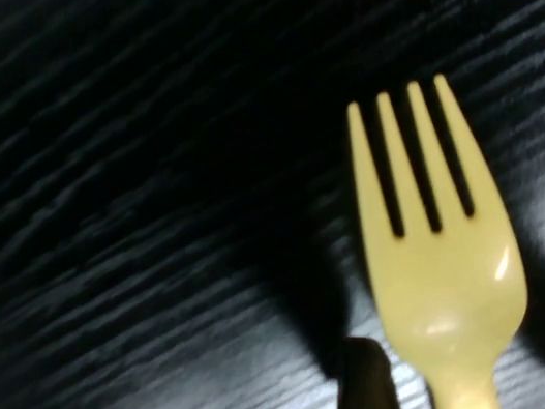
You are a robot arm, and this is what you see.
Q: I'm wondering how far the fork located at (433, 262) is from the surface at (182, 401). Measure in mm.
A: approx 65 mm
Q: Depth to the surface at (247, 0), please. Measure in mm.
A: Depth: 111 mm.
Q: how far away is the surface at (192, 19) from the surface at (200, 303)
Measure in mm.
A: My estimate is 57 mm.
